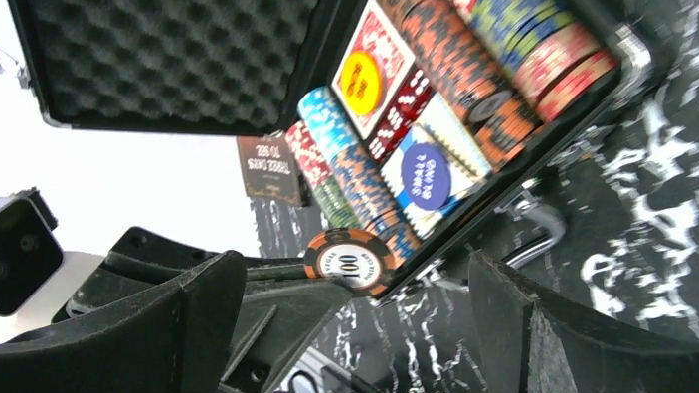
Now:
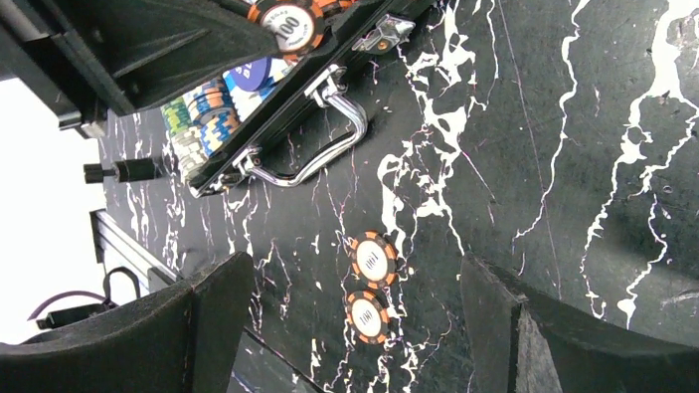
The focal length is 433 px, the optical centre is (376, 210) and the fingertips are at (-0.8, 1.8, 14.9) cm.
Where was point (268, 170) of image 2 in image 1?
[454, 279]
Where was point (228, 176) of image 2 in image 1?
[410, 288]
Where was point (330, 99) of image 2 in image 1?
[525, 213]
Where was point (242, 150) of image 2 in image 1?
[426, 265]
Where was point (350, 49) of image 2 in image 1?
[545, 166]
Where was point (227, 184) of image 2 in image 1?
[409, 294]
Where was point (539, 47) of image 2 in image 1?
out of view
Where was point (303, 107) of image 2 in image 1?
[488, 218]
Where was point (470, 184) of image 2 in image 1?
out of view
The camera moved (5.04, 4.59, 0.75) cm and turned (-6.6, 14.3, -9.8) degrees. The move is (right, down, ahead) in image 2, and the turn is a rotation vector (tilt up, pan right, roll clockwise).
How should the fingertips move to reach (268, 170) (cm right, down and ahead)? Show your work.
Same point in image 1: (454, 279)
Lens distortion: small
Without the rotation = (454, 279) rotated by (6.6, -14.3, 9.8) degrees = (337, 231)
Parallax in x = 337 - 268 = 69 px
Pixels from centre = 337 - 376 = -39 px
Depth = (focal length * move right - pixels from centre * move ahead) / parallax = (433 * 5.04 - (-39) * 0.75) / 69 = (2182.32 - (-29.25)) / 69 = 2211.57 / 69 = 32.1 cm
Right of the camera = (x - centre x) * depth / focal length = (268 - 376) * 32.1 / 433 = -8.0 cm
Down from the camera = (y - centre y) * depth / focal length = (170 - 210) * 32.1 / 433 = -3.0 cm
Offset = (right, down, depth) - fingertips = (-8.0, -3.0, 32.1) - (-0.8, 1.8, 14.9) = (-7.2, -4.8, 17.2) cm
Between the fingers? no
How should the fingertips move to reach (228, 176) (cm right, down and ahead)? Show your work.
Same point in image 1: (410, 288)
Lens distortion: small
Without the rotation = (410, 288) rotated by (6.6, -14.3, 9.8) degrees = (292, 233)
Parallax in x = 292 - 228 = 64 px
Pixels from centre = 292 - 376 = -84 px
Depth = (focal length * move right - pixels from centre * move ahead) / parallax = (433 * 5.04 - (-84) * 0.75) / 64 = (2182.32 - (-63)) / 64 = 2245.32 / 64 = 35.1 cm
Right of the camera = (x - centre x) * depth / focal length = (228 - 376) * 35.1 / 433 = -12.0 cm
Down from the camera = (y - centre y) * depth / focal length = (176 - 210) * 35.1 / 433 = -2.8 cm
Offset = (right, down, depth) - fingertips = (-12.0, -2.8, 35.1) - (-0.8, 1.8, 14.9) = (-11.2, -4.6, 20.2) cm
Between the fingers? no
